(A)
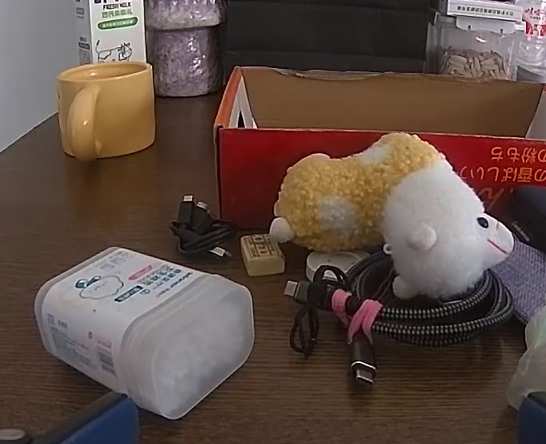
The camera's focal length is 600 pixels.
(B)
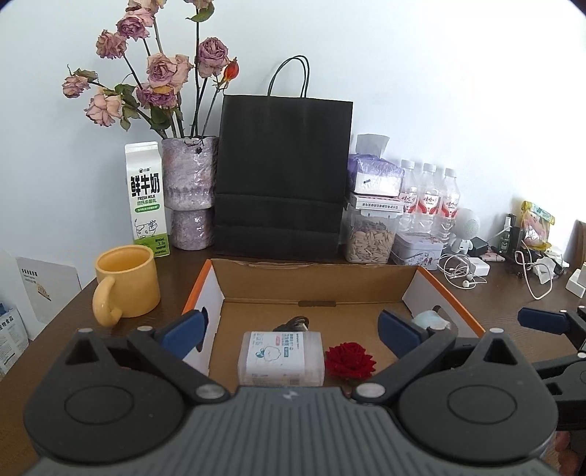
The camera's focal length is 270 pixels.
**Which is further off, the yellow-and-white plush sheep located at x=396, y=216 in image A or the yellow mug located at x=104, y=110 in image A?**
The yellow mug

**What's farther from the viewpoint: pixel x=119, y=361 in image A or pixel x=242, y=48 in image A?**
Pixel x=242, y=48 in image A

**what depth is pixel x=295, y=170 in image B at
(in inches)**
20.1 in

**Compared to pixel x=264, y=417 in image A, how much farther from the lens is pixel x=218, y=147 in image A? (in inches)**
5.4 in

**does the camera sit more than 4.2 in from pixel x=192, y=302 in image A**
Yes

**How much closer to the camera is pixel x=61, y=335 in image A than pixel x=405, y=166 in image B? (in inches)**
13.1 in

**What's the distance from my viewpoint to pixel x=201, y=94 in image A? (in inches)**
31.0 in

